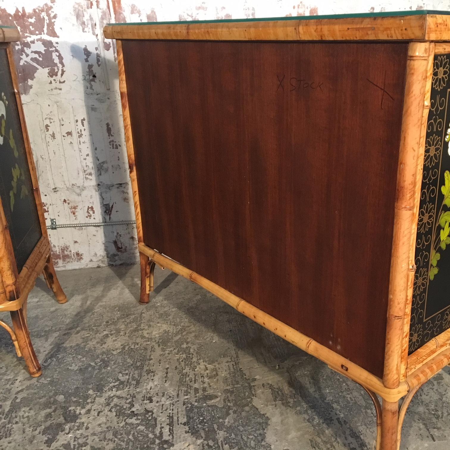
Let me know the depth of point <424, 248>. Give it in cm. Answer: Around 138.3 cm.
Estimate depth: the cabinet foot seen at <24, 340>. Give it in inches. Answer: Around 68.9 in.
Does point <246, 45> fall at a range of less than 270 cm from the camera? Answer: Yes.
